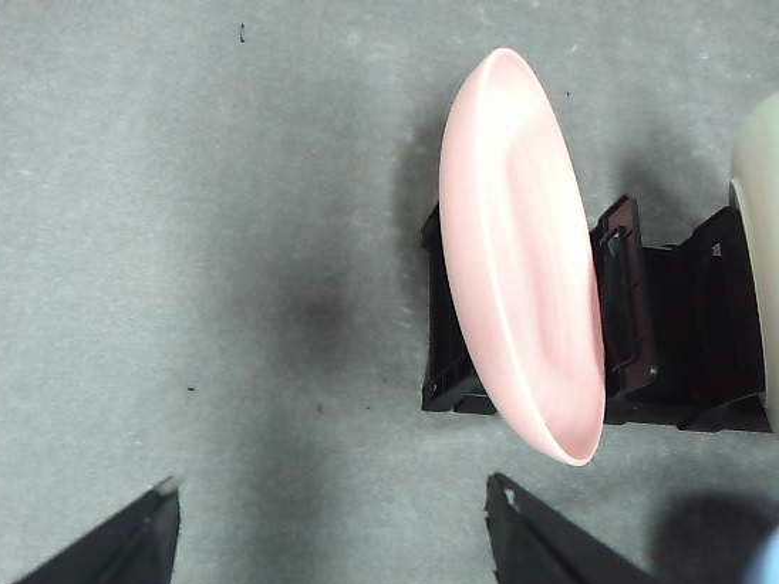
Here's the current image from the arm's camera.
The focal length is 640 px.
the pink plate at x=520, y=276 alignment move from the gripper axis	right 10.6 cm; down 2.4 cm
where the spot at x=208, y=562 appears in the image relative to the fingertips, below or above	below
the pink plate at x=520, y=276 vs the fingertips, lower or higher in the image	higher
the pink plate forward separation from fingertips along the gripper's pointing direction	25.6 cm
